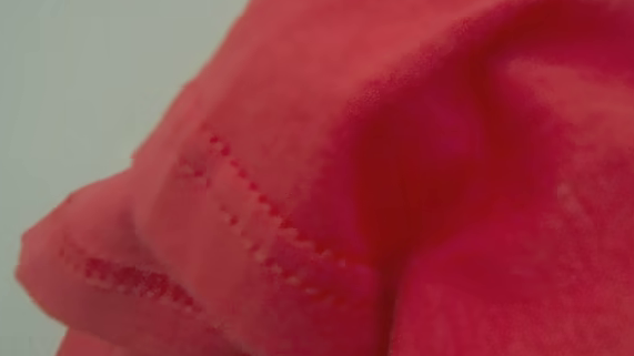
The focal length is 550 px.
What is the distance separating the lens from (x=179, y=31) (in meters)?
0.397

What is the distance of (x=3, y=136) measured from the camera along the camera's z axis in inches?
15.70

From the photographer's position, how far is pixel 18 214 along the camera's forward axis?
0.417m

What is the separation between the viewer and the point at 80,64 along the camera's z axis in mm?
393
